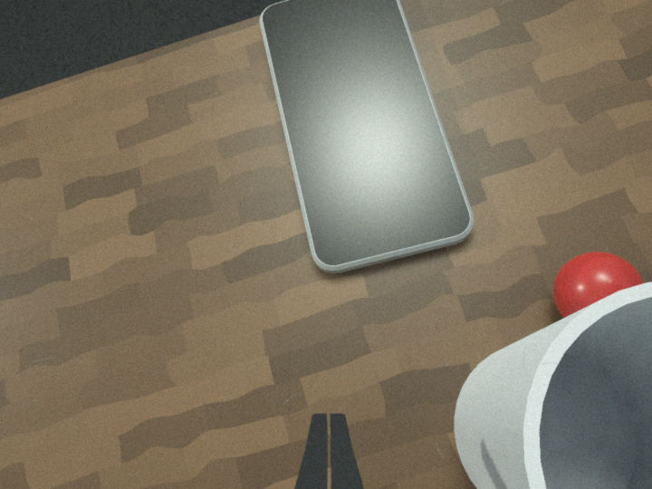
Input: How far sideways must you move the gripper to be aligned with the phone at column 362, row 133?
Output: right 0.017 metres
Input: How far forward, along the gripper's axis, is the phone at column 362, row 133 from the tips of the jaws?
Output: 0.128 metres
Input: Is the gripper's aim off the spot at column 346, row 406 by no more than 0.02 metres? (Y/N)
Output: N
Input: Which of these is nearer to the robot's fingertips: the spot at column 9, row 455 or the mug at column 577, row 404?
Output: the mug at column 577, row 404
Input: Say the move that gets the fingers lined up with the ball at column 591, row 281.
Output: right 0.097 metres, then up 0.019 metres
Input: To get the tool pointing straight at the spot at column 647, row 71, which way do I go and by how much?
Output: right 0.153 metres, then up 0.103 metres
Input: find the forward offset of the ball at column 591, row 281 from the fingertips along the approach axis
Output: 0.061 metres
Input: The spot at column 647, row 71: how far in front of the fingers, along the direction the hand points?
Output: 0.136 metres
